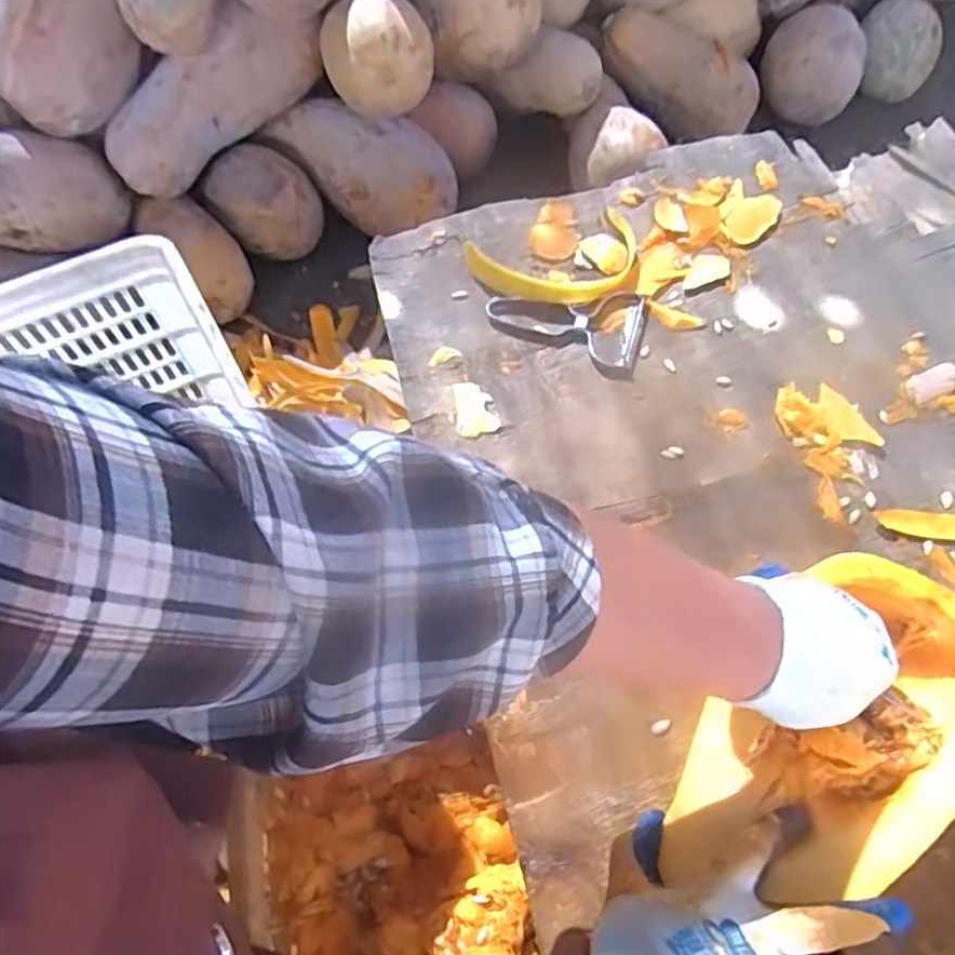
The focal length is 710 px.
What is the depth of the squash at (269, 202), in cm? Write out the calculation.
Endpoints: (221, 154), (311, 253)
Actual span: about 20.6 cm
Apparent span = sqrt((311 - 221)^2 + (253 - 154)^2) = 134 px
Distance from the camera = focal length * actual span / apparent span = 710 * 20.6 / 134 = 109.1 cm
